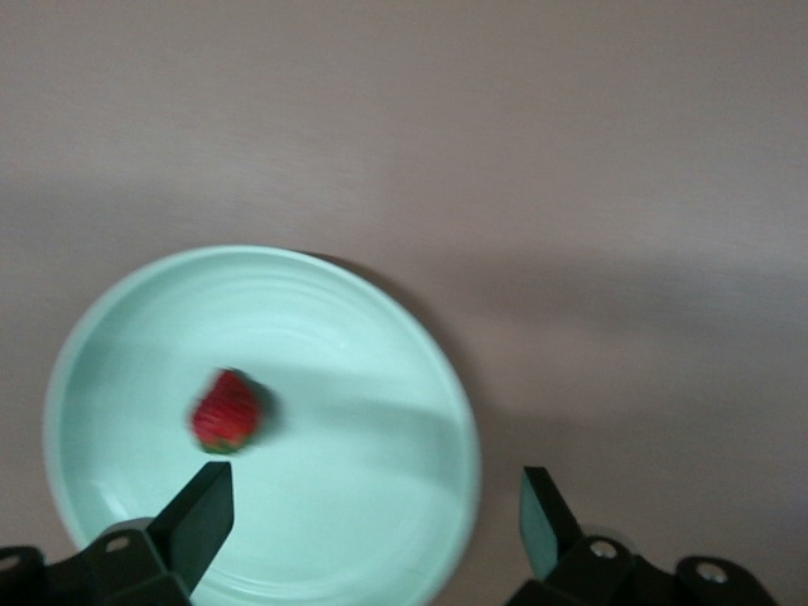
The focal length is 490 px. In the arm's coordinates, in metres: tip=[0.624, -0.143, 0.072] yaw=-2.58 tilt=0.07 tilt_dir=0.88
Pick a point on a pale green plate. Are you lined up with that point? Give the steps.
Pale green plate: at (357, 482)
Spot straight below the gripper: (395, 423)
Offset right in the picture ~ -0.019 m
Offset up in the picture ~ -0.030 m
Picture right, in the arm's axes = (cos(yaw), sin(yaw)) = (cos(-2.58), sin(-2.58)) = (-0.846, -0.533)
Picture up, in the arm's axes = (-sin(yaw), cos(yaw)) = (0.533, -0.846)
Move = offset right * picture right + offset up * picture up = -0.019 * (-0.846, -0.533) + (-0.030) * (0.533, -0.846) = (0.000, 0.036) m
New position = tip + move = (0.624, -0.143) + (0.000, 0.036) = (0.624, -0.107) m
Length of the move = sqrt(0.000**2 + 0.036**2) = 0.036 m
Lined up (within 0.02 m)? 0.036 >= 0.02, so no
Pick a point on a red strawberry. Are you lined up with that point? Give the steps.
Red strawberry: at (225, 417)
Spot straight below the gripper: (395, 423)
Offset right in the picture ~ -0.074 m
Offset up in the picture ~ 0.010 m
Picture right, in the arm's axes = (cos(yaw), sin(yaw)) = (cos(-2.58), sin(-2.58)) = (-0.846, -0.533)
Picture up, in the arm's axes = (-sin(yaw), cos(yaw)) = (0.533, -0.846)
Move = offset right * picture right + offset up * picture up = -0.074 * (-0.846, -0.533) + 0.010 * (0.533, -0.846) = (0.068, 0.031) m
New position = tip + move = (0.624, -0.143) + (0.068, 0.031) = (0.692, -0.112) m
Length of the move = sqrt(0.068**2 + 0.031**2) = 0.075 m
Lined up (within 0.02 m)? 0.075 >= 0.02, so no
